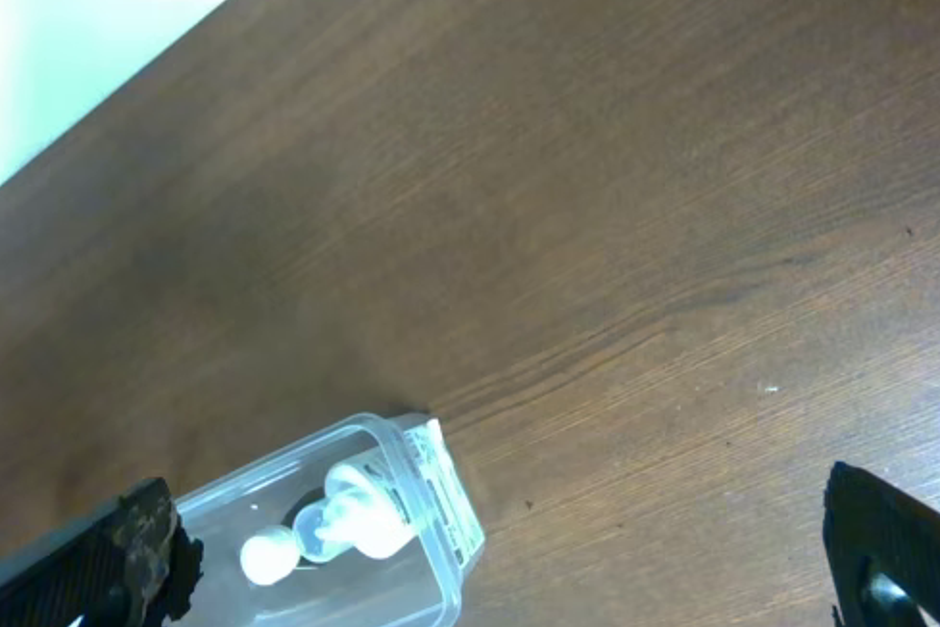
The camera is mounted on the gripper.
### Along the gripper's pointing direction, would the container seen at <354, 593> lie beyond a 60cm advance? (yes/no)
No.

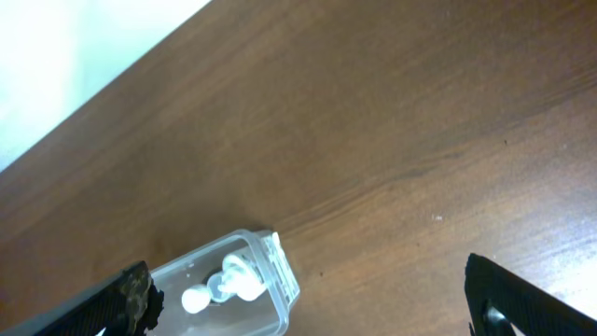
### Along the gripper's pointing direction, would the container seen at <256, 317> lie beyond a 50cm advance? (yes/no)
No.

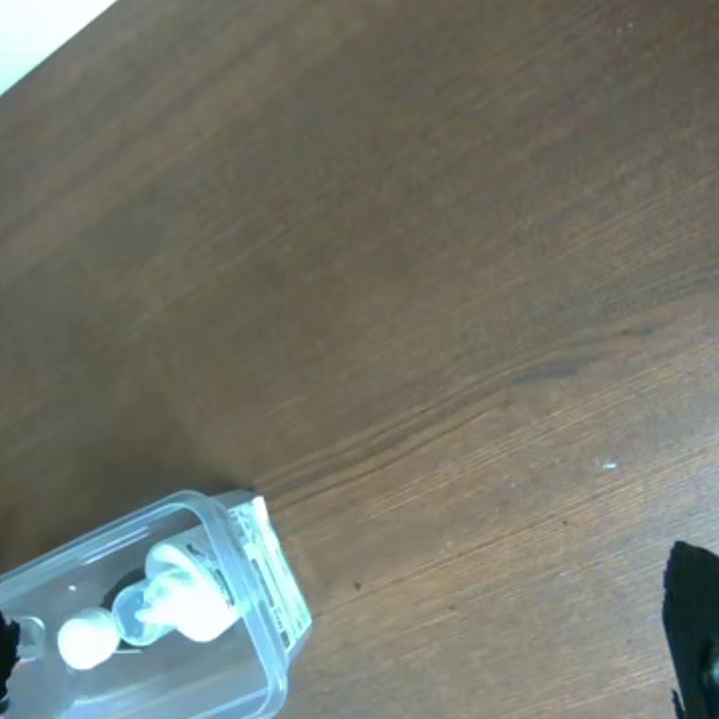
### Along the gripper's pointing direction, would the container seen at <176, 678> lie beyond a 40cm advance? (yes/no)
No.

